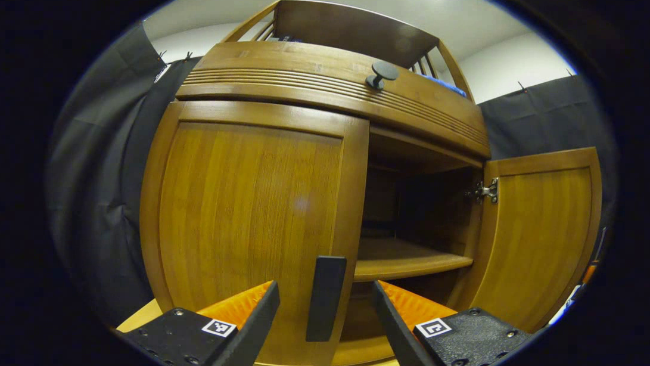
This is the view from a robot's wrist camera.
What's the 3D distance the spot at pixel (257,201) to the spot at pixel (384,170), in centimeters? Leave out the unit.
44.9
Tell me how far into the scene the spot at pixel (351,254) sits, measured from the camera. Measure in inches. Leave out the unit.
8.1
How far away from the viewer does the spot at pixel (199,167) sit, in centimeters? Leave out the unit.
17.8
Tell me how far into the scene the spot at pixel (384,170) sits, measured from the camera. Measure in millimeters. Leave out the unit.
556
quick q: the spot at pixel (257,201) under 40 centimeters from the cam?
yes
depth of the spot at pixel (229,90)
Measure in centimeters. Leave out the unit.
19.3
